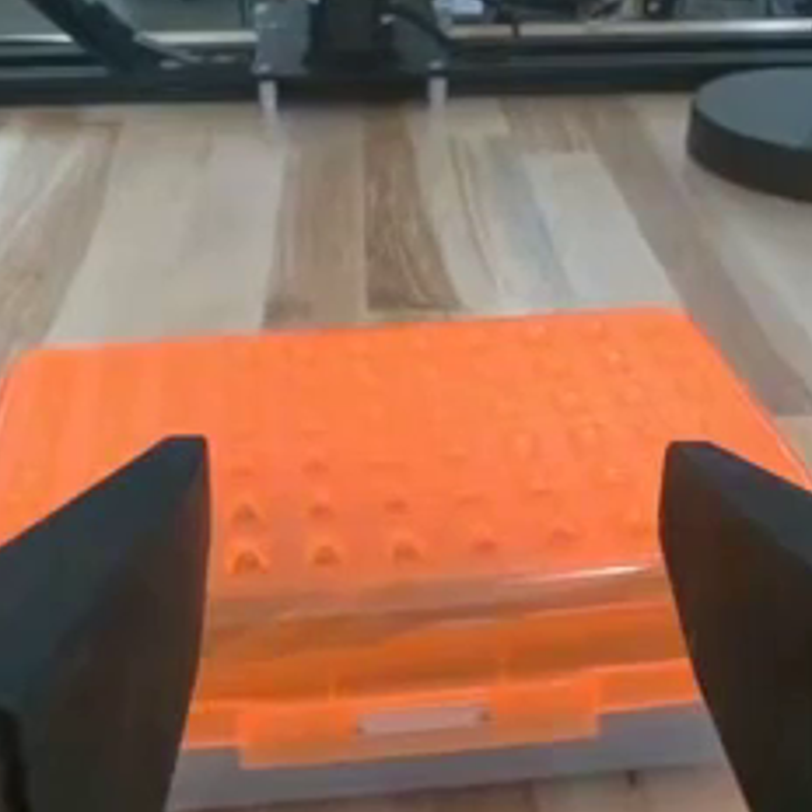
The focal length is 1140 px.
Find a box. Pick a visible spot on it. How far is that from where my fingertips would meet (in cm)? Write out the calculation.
Where the fingertips would meet: pixel (446, 480), depth ≈ 10.9 cm
Box: pixel (383, 523), depth ≈ 25.9 cm
Ahead = object depth - fingertip depth = 25.9 - 10.9 = 15.0 cm
Right of the fingertips ≈ 0.0 cm
Down from the fingertips ≈ 3.5 cm
Distance = √(ahead² + right² + down²) = √(15.0² + 0.0² + 3.5²) = 15.4 cm
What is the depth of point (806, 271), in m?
0.50
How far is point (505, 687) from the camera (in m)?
0.25
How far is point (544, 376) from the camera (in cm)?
31.0
